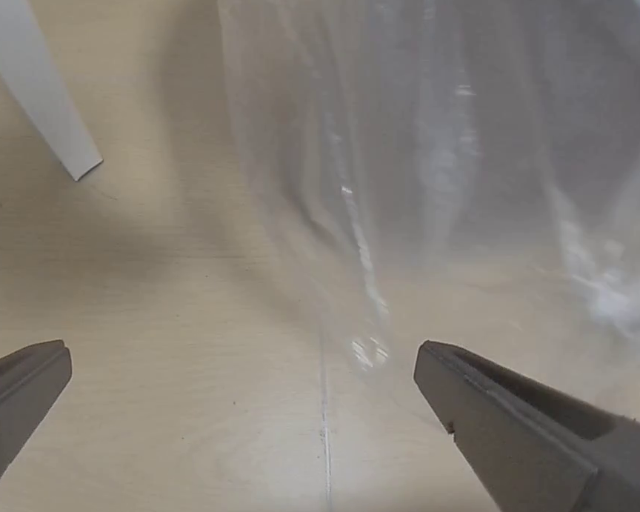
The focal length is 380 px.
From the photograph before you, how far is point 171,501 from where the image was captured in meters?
0.22

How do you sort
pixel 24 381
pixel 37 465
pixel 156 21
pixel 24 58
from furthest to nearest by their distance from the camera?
pixel 156 21 → pixel 37 465 → pixel 24 58 → pixel 24 381

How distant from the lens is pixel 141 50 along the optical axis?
0.26m

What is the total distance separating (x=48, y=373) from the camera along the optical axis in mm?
82

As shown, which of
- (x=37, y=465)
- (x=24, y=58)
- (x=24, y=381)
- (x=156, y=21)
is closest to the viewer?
(x=24, y=381)

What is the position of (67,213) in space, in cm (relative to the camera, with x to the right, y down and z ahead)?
(-17.2, -2.3, 22.8)

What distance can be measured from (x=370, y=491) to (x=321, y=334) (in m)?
0.12

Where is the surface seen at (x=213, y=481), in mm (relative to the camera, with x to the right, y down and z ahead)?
(-62, 149, 235)

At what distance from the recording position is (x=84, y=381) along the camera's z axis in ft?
0.72

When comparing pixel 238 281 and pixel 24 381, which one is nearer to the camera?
pixel 24 381

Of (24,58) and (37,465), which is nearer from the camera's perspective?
(24,58)

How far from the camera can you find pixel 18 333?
0.21 meters

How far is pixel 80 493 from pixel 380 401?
0.682 feet

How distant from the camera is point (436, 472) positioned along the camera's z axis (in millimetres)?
281

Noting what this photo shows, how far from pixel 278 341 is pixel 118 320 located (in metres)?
0.11

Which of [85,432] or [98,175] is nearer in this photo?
[85,432]

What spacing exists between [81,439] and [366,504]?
0.640 ft

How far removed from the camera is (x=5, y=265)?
0.685 feet

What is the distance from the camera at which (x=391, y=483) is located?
0.885 ft

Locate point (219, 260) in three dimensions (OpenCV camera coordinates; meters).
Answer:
(-0.068, 0.004, 0.260)

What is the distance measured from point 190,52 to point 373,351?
0.908ft

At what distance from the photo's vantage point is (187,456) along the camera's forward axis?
232 mm

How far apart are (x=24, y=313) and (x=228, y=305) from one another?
138 millimetres
